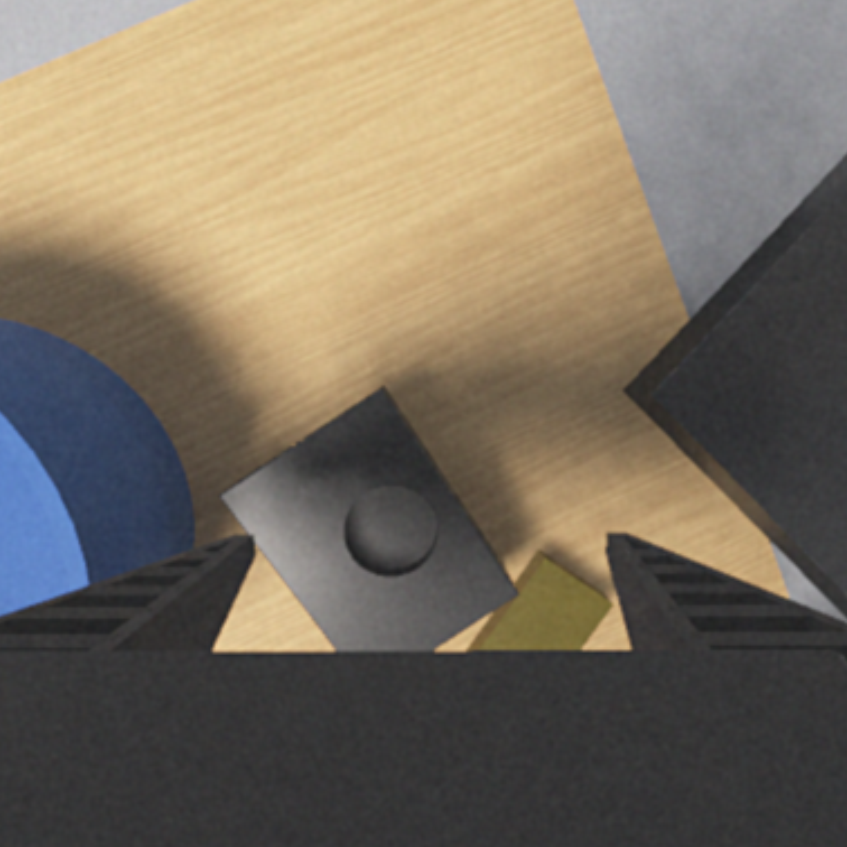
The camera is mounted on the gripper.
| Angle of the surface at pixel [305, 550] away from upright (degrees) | 90° |
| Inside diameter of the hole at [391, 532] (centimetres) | 2.3 cm |
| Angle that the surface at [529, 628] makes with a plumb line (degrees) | 90° |
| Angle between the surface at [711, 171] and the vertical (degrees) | 90° |
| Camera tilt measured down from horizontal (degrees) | 84° |
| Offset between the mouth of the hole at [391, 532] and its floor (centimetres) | 0.6 cm |
